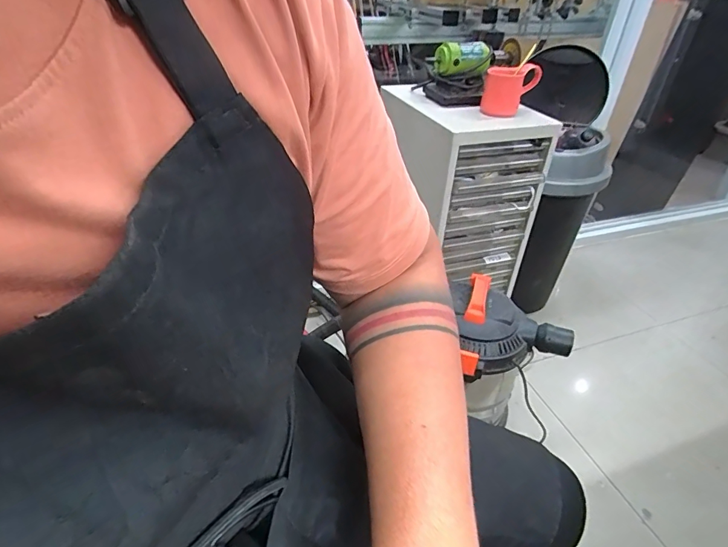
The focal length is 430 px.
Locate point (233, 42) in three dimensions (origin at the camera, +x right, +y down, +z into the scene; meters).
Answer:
(-0.057, -0.100, 0.188)

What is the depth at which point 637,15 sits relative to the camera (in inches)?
57.67

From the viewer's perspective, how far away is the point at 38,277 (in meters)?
0.149

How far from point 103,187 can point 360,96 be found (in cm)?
15.9

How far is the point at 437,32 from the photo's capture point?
58.42 inches

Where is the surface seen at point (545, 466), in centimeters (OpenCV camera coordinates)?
(19.6, 20.9, 46.6)

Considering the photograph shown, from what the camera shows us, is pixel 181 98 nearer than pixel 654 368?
Yes

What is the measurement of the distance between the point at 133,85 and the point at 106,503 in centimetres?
16.0

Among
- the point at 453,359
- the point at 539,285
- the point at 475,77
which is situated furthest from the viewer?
the point at 539,285

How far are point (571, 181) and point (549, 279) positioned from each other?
1.171 ft

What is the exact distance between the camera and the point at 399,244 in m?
0.323

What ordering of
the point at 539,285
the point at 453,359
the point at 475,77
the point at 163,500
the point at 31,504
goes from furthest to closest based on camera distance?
1. the point at 539,285
2. the point at 475,77
3. the point at 453,359
4. the point at 163,500
5. the point at 31,504

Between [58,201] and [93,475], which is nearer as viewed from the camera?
[58,201]

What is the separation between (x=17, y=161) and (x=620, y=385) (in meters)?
1.503

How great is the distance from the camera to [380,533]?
24.7 cm

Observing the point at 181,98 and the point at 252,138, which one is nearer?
the point at 181,98

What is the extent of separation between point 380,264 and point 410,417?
4.35 inches

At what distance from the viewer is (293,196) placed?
239 millimetres

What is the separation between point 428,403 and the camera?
0.942 feet

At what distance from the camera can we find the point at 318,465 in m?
0.312

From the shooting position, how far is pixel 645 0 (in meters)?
1.446

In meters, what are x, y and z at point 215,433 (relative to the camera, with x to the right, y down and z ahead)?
(-0.072, 0.078, 0.211)

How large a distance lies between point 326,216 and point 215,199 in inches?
3.91
